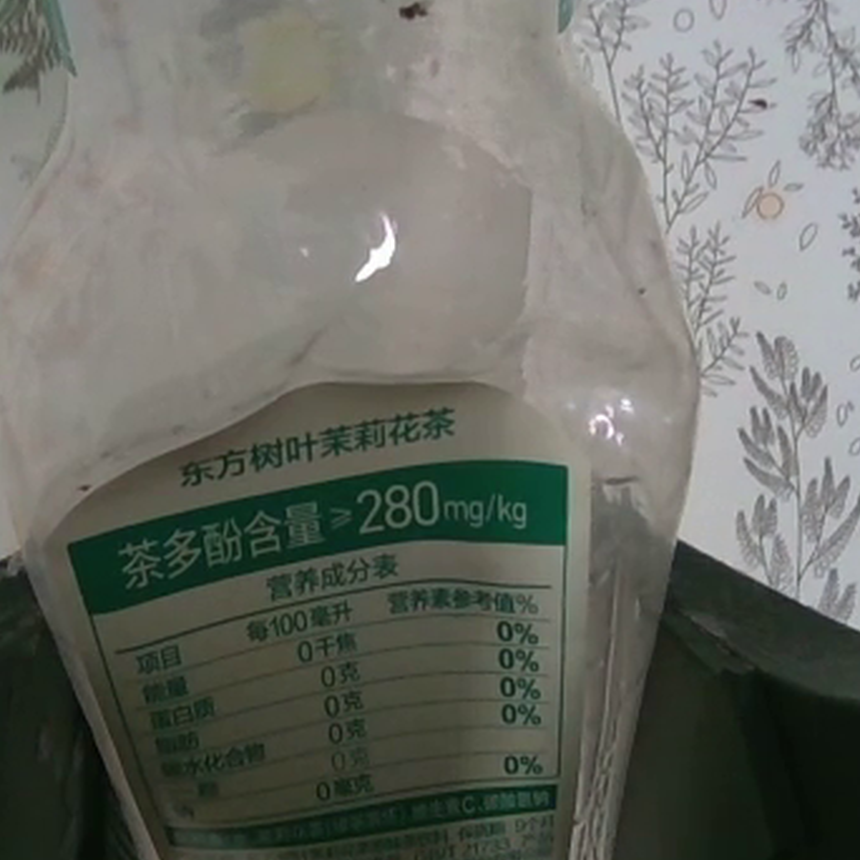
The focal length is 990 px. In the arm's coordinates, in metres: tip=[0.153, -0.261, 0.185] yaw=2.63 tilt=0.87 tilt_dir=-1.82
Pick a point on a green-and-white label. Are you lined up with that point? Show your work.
Green-and-white label: at (333, 594)
Going straight down, the gripper lands at: (544, 393)
Gap right in the picture ≈ 0.017 m, after correcting for the viewing angle (in raw pixels, the point is left of the landing spot)
Gap up in the picture ≈ 0.002 m
Picture right, in the arm's axes = (cos(yaw), sin(yaw)) = (cos(2.63), sin(2.63)) = (-0.872, 0.490)
Picture up, in the arm's axes = (-sin(yaw), cos(yaw)) = (-0.490, -0.872)
Move = gap right · picture right + gap up · picture up = 0.017 · (-0.872, 0.490) + 0.002 · (-0.490, -0.872) = (-0.016, 0.007) m
Goal = tip + move = (0.153, -0.261) + (-0.016, 0.007) = (0.137, -0.254) m
Length of the move = √((-0.016)² + 0.007²) = 0.017 m
Lined up (within 0.02 m)? 0.017 < 0.02, so yes
